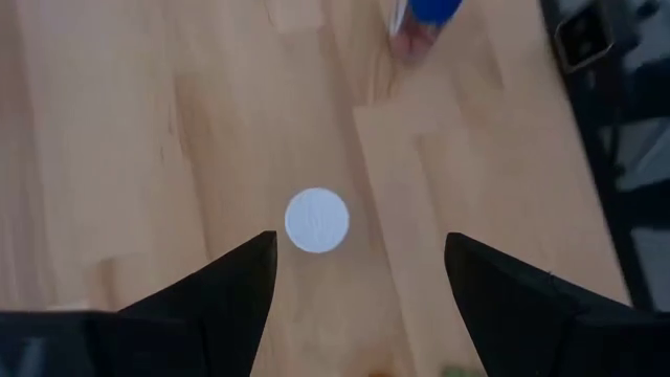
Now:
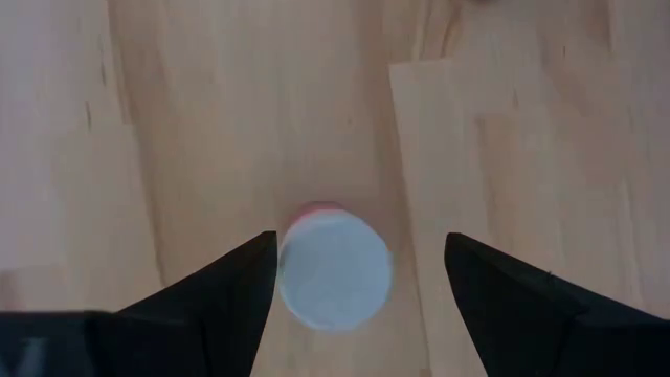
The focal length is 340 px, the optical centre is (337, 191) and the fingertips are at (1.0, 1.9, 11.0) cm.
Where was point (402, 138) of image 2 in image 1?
[365, 154]
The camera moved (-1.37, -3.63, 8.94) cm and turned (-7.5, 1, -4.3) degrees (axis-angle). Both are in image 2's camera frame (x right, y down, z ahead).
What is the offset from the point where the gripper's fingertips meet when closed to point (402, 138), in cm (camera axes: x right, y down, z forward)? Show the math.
Match in image 1: (365, 154)
Lens distortion: small
Corrected for the turn = (365, 154) rotated by (7.5, -1, 4.3) degrees = (364, 110)
Parallax in x = 364 - 402 = -38 px
Pixels from centre = 364 - 337 = 27 px
Depth = (focal length × move right - pixels from centre × move ahead) / parallax = (340 × (-1.37) - 27 × 8.94) / (-38) = (-465.8 - 241.38) / (-38) = -707.18 / (-38) = 18.6 cm
Right of the camera = (x - centre x) × depth / focal length = (402 - 337) × 18.6 / 340 = 3.6 cm
Down from the camera = (y - centre y) × depth / focal length = (138 - 191) × 18.6 / 340 = -2.9 cm
Offset = (right, down, depth) - fingertips = (3.6, -2.9, 18.6) - (1.0, 1.9, 11.0) = (2.6, -4.8, 7.6) cm
Between the fingers? no
